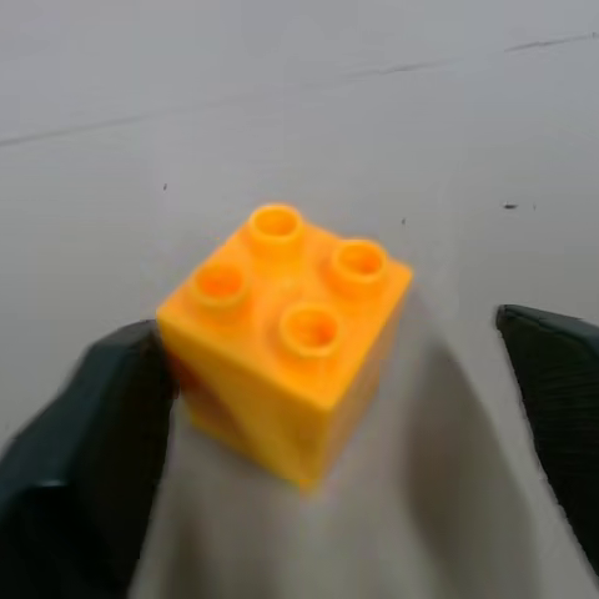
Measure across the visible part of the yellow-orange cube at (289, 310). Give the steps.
Actual size ≈ 4.4 cm
Opposite edges: (215, 437), (335, 234)
Apparent size = √((335 - 215)² + (437 - 234)²) = 236 px
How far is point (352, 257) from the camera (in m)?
0.08
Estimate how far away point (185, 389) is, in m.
0.09
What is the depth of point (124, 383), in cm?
7.2
